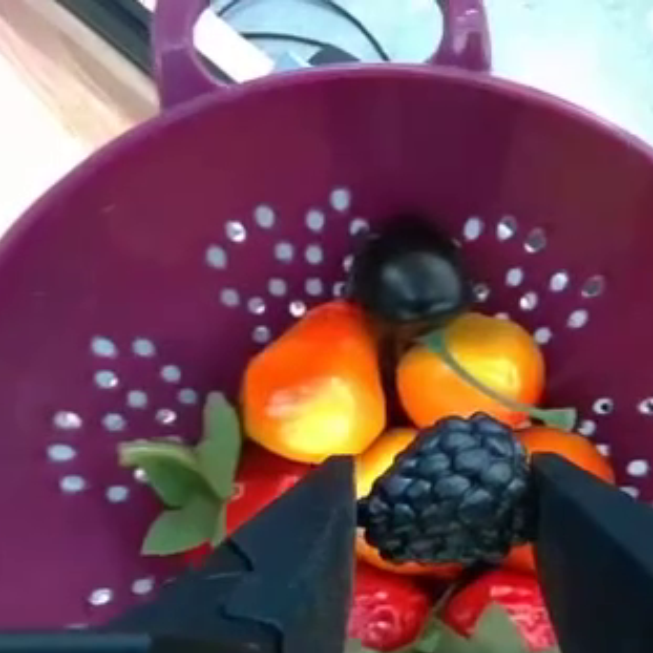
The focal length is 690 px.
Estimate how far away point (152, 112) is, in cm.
31.0
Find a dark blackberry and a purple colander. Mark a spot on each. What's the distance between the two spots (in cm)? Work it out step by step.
Dark blackberry: pixel (446, 490), depth ≈ 9.9 cm
Purple colander: pixel (17, 378), depth ≈ 11.2 cm
Difference in the image plane ≈ 7.1 cm
Depth difference = 11.2 - 9.9 = 1.3 cm
Distance = √(difference in the image plane² + depth difference²) = √(7.1² + 1.3²) = 7.2 cm
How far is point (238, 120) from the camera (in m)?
0.110
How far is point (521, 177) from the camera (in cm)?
12.5
